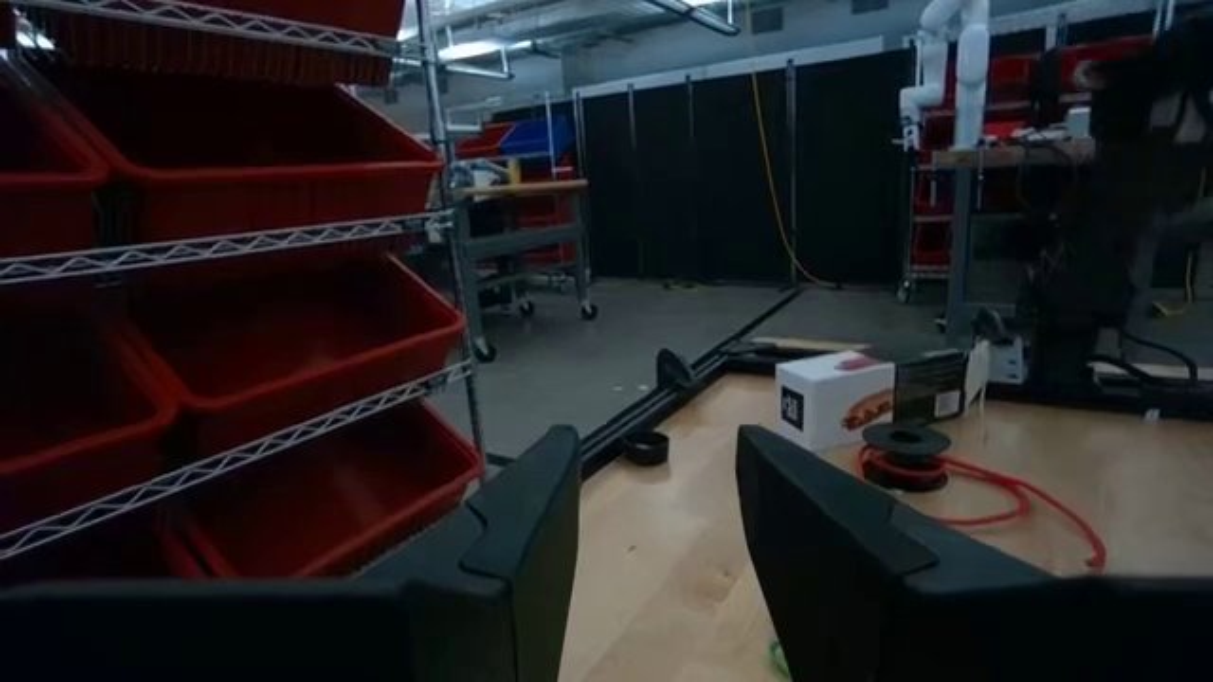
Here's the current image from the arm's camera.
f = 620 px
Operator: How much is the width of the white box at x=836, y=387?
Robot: 10.7 centimetres or so.
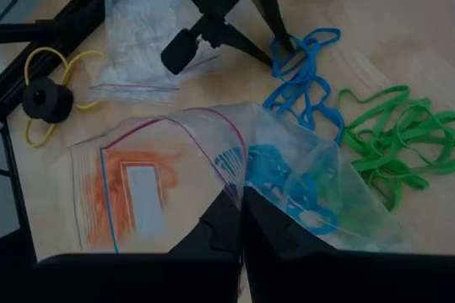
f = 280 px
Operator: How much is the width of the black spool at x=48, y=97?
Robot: 7.5 centimetres or so.
